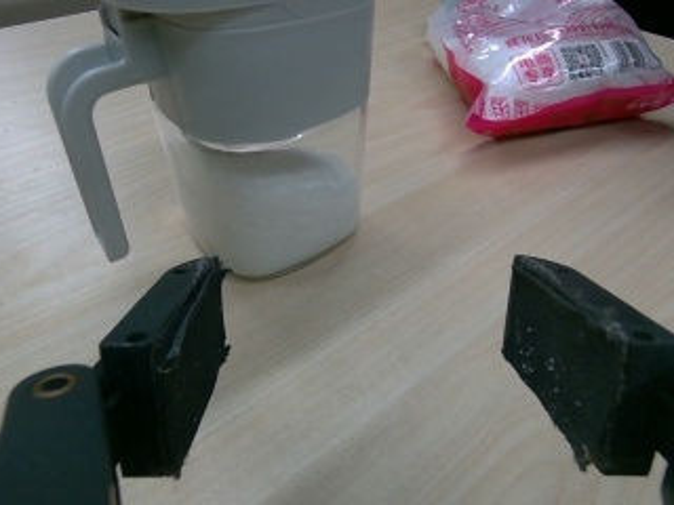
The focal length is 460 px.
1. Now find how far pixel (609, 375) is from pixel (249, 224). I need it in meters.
I get 0.130 meters.
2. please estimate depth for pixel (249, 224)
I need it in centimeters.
It's about 17.2 centimeters away.
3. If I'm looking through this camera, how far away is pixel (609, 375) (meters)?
Pixel (609, 375) sits about 0.069 meters away.
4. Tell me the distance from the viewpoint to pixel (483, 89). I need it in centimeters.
Maybe 26.4 centimeters.
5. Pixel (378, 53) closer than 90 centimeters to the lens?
Yep
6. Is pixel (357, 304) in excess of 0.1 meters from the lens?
Yep
